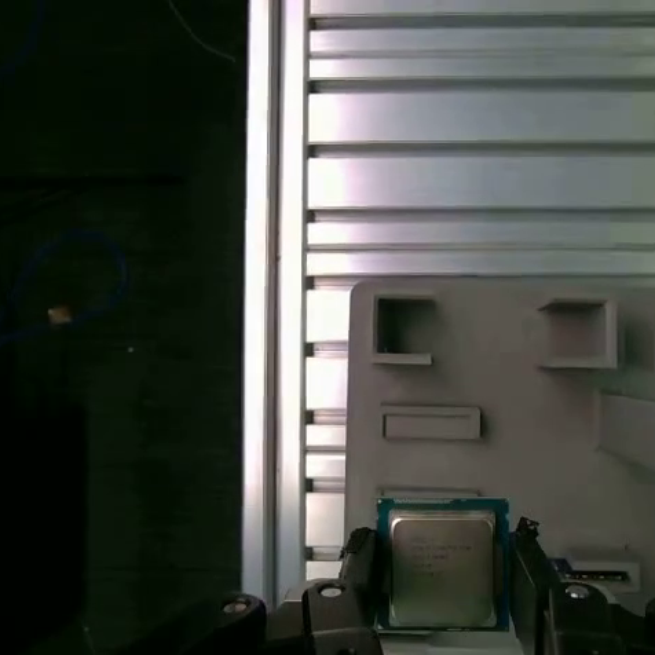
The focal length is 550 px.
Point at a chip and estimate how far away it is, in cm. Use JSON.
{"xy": [446, 544], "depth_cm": 15.3}
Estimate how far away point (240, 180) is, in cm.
119.8
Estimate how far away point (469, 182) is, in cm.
32.8
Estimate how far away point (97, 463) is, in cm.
118.4
